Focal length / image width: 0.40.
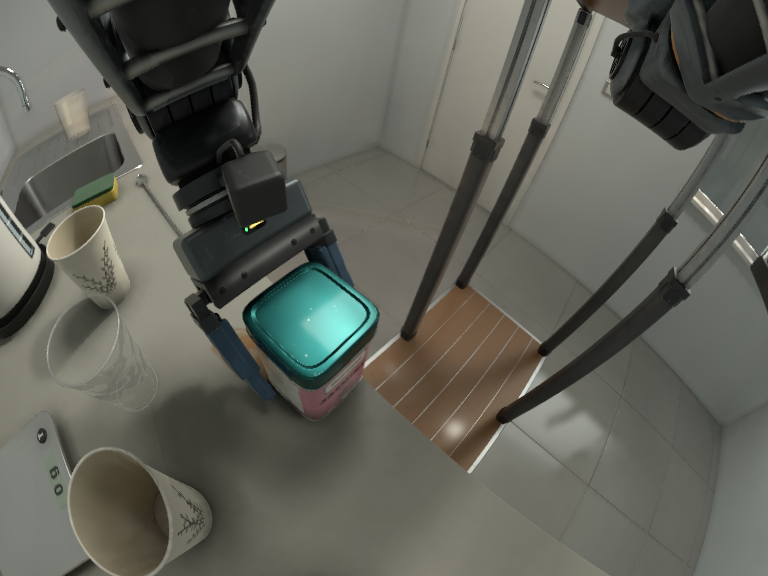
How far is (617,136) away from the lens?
1.233m

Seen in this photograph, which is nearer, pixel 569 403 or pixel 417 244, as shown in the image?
pixel 569 403

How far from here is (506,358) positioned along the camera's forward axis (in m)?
1.243

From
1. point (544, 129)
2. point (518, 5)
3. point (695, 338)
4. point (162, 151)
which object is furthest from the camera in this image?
point (695, 338)

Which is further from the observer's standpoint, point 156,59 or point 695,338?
point 695,338

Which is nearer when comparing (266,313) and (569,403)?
(266,313)

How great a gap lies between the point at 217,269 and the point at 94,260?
0.219m

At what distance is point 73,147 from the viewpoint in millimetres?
525

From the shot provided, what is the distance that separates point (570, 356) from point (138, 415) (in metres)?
1.803

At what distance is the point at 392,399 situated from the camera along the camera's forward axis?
3.492 feet

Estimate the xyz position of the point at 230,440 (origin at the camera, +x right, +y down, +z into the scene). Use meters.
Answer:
(-0.142, 0.141, 0.239)

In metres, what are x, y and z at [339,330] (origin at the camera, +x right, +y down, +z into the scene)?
(-0.029, 0.028, 0.202)

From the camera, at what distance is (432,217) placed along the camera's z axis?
6.527ft

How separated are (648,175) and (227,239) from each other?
1.977 metres

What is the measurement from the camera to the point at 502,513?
0.231 meters

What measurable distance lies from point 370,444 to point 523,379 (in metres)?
1.134

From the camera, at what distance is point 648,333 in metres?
1.608

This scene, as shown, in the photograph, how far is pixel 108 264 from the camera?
0.833 feet

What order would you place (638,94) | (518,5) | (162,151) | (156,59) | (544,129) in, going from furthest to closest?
(518,5), (544,129), (638,94), (162,151), (156,59)

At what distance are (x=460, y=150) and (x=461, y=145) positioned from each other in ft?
0.132

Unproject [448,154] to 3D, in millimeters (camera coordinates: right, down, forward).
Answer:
(480, -994, 2128)

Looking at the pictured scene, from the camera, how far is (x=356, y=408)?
0.283 m

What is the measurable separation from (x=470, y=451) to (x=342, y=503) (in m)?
0.918
